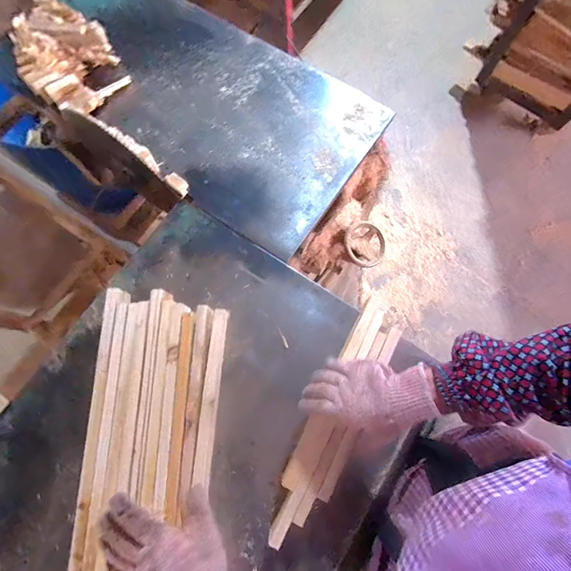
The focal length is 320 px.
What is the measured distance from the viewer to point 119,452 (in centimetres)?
44.8

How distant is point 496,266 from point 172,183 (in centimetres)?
137.2

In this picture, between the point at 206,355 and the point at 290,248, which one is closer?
the point at 206,355

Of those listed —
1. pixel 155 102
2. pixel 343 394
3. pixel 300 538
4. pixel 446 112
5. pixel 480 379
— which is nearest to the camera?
pixel 480 379

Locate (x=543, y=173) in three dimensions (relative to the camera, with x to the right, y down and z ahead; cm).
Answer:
(128.3, -55.7, 155.0)

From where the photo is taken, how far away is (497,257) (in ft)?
4.479

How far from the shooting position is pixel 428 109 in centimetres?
154.6

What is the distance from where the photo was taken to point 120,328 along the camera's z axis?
1.646 ft

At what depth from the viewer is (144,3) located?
73.6cm

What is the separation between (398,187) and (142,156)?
1.181m

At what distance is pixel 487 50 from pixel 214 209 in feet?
5.048

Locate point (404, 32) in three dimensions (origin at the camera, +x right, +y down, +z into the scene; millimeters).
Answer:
(556, -1174, 1491)

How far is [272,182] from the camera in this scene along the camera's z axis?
0.624m

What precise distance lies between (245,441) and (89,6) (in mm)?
986

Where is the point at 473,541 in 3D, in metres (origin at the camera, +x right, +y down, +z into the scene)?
(0.134, 0.183, 0.215)

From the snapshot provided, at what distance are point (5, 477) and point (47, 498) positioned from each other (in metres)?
0.071

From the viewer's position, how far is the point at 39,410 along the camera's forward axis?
0.516 meters

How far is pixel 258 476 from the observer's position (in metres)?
0.488

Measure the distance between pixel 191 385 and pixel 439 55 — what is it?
179.6cm

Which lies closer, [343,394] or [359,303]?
[343,394]

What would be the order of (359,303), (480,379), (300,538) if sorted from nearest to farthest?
(480,379), (300,538), (359,303)

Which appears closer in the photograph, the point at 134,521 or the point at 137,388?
the point at 134,521

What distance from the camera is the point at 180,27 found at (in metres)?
0.719
